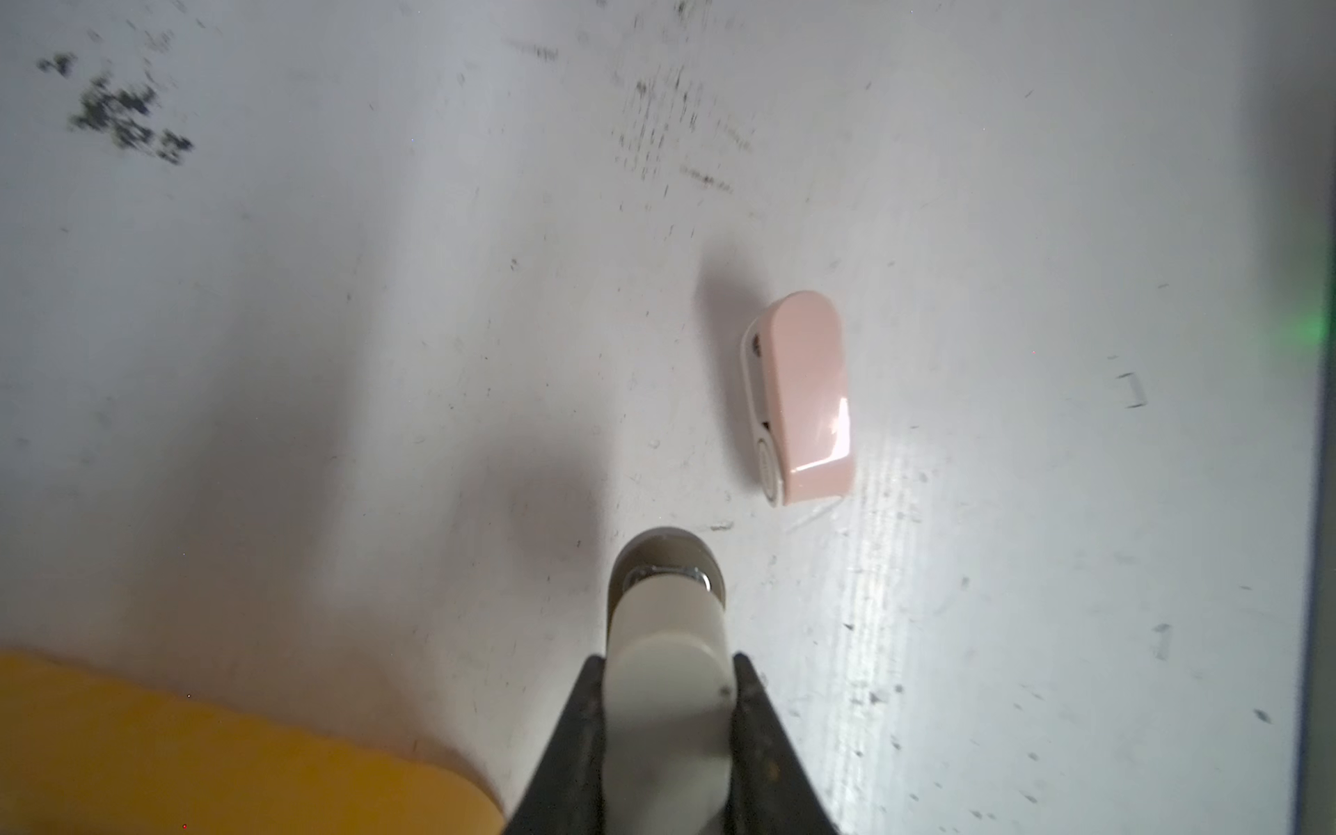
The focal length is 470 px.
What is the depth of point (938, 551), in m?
0.177
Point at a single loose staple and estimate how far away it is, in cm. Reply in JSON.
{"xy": [1133, 390], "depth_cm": 18.5}
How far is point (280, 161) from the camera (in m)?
0.184
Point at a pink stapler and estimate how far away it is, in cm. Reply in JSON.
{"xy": [802, 397], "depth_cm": 14.6}
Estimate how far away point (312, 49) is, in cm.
18.8
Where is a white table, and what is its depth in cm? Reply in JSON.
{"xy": [362, 289], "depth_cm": 18.0}
